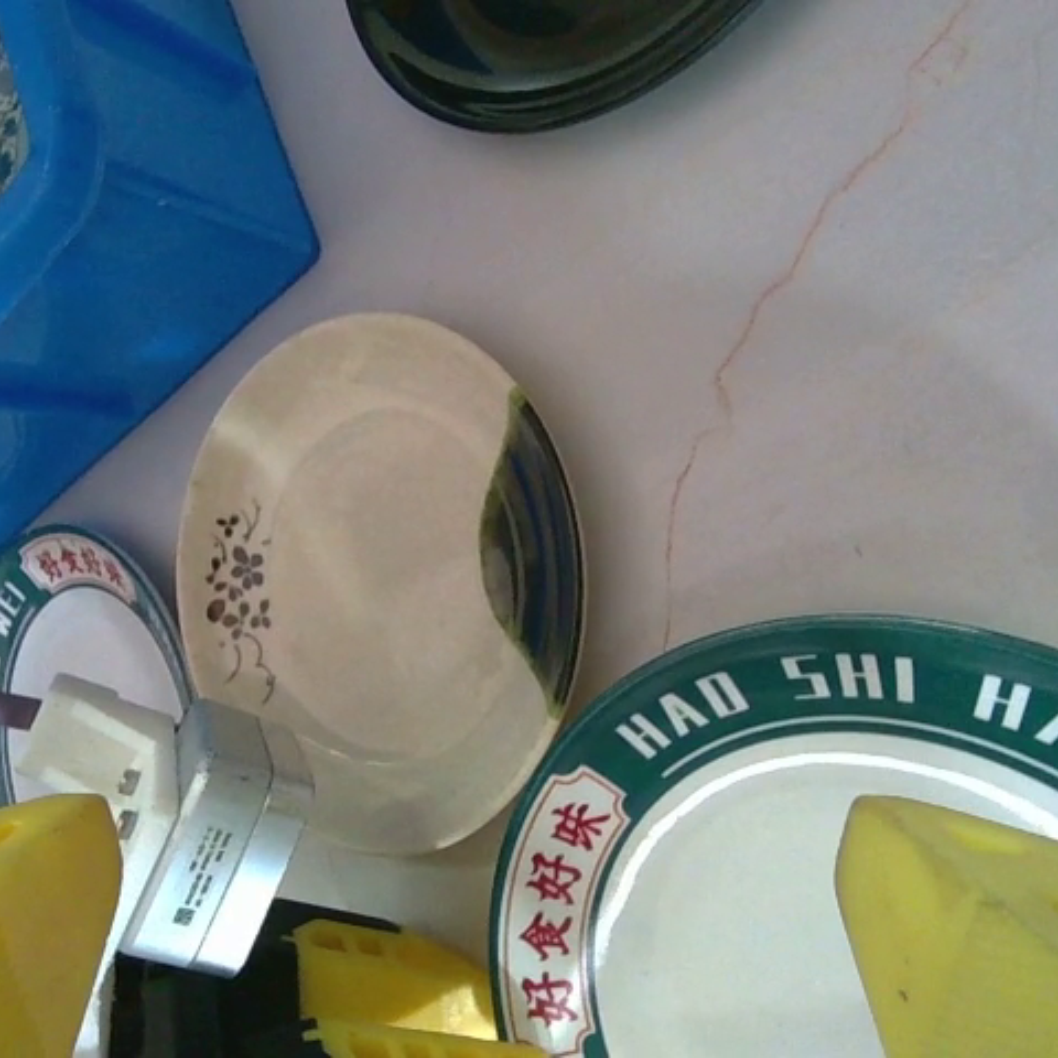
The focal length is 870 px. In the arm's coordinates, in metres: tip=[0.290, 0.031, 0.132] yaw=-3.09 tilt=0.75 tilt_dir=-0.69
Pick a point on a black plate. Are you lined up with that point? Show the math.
Black plate: pixel (483, 65)
Going straight down, the gripper lands at: (769, 695)
Offset right in the image ≈ -0.069 m
Offset up in the image ≈ 0.154 m
Image right, in the arm's axes = (cos(yaw), sin(yaw)) = (cos(-3.09), sin(-3.09)) = (-0.999, -0.052)
Image up, in the arm's axes = (-sin(yaw), cos(yaw)) = (0.052, -0.999)
Move = offset right × image right + offset up × image up = -0.069 × (-0.999, -0.052) + 0.154 × (0.052, -0.999) = (0.077, -0.150) m
New position = tip + move = (0.290, 0.031) + (0.077, -0.150) = (0.367, -0.119) m
Distance to move = √(0.077² + (-0.150)²) = 0.169 m
Lined up (within 0.02 m)? 0.169 ≥ 0.02, so no
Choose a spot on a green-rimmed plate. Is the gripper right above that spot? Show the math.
Green-rimmed plate: pixel (664, 915)
Going straight down, the gripper lands at: (769, 695)
Offset right in the image ≈ -0.028 m
Offset up in the image ≈ -0.058 m
Image right, in the arm's axes = (cos(yaw), sin(yaw)) = (cos(-3.09), sin(-3.09)) = (-0.999, -0.052)
Image up, in the arm's axes = (-sin(yaw), cos(yaw)) = (0.052, -0.999)
Move = offset right × image right + offset up × image up = -0.028 × (-0.999, -0.052) + (-0.058) × (0.052, -0.999) = (0.025, 0.059) m
New position = tip + move = (0.290, 0.031) + (0.025, 0.059) = (0.315, 0.090) m
Distance to move = √(0.025² + 0.059²) = 0.064 m
Lined up (within 0.02 m)? 0.064 ≥ 0.02, so no
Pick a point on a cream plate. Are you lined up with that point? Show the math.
Cream plate: pixel (380, 563)
Going straight down, the gripper lands at: (769, 695)
Offset right in the image ≈ -0.116 m
Offset up in the image ≈ 0.026 m
Image right, in the arm's axes = (cos(yaw), sin(yaw)) = (cos(-3.09), sin(-3.09)) = (-0.999, -0.052)
Image up, in the arm's axes = (-sin(yaw), cos(yaw)) = (0.052, -0.999)
Move = offset right × image right + offset up × image up = -0.116 × (-0.999, -0.052) + 0.026 × (0.052, -0.999) = (0.117, -0.020) m
New position = tip + move = (0.290, 0.031) + (0.117, -0.020) = (0.407, 0.011) m
Distance to move = √(0.117² + (-0.020)²) = 0.119 m
Lined up (within 0.02 m)? 0.119 ≥ 0.02, so no
